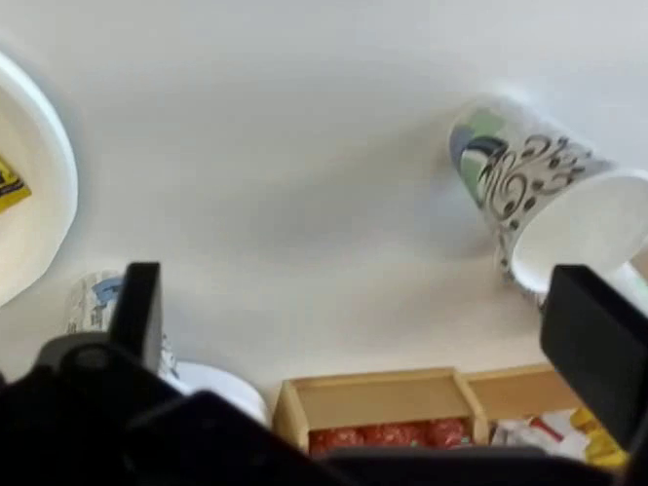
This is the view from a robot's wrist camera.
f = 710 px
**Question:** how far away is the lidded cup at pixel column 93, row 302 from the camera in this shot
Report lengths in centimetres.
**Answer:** 44.1 centimetres.

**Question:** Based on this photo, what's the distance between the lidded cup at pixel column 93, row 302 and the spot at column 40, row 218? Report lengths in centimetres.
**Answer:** Around 6.4 centimetres.

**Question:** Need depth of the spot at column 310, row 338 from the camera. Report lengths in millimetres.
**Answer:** 584 millimetres, roughly.

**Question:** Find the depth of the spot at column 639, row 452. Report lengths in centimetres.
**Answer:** It's 9.5 centimetres away.

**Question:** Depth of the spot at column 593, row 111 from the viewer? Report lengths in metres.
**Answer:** Around 0.515 metres.

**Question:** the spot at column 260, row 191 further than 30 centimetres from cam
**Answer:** Yes.

